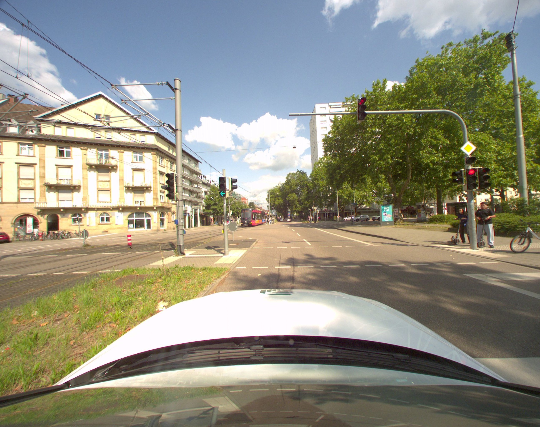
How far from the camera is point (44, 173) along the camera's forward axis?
104 ft

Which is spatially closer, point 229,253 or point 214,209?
point 229,253

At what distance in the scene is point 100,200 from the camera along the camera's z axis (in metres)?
34.5

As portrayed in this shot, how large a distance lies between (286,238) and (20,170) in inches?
1711

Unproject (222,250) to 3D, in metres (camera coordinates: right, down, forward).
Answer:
(-2.43, 1.78, 9.54)

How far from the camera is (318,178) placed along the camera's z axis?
197ft

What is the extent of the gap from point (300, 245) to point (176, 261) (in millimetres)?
6075

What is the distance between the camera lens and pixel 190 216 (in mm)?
60775

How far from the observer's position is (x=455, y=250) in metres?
7.99

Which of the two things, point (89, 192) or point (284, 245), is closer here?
point (284, 245)

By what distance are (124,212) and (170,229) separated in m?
8.76

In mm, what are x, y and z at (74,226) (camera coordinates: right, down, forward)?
(-32398, 2278, 32834)

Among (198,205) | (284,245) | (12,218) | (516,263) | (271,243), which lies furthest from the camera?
(198,205)

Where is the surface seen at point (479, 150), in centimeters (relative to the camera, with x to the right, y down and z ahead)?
(1827, -539, 1796)

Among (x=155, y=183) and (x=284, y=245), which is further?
(x=155, y=183)

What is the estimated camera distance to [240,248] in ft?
32.6

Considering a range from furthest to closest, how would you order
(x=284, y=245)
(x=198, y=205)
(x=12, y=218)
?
(x=198, y=205)
(x=12, y=218)
(x=284, y=245)

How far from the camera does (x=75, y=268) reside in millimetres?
7002

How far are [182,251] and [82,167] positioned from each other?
127 ft

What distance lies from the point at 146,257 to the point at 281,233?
12.6 m

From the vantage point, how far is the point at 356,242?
1160 cm

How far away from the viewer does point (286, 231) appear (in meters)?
22.0

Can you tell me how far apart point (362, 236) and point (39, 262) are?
17898mm
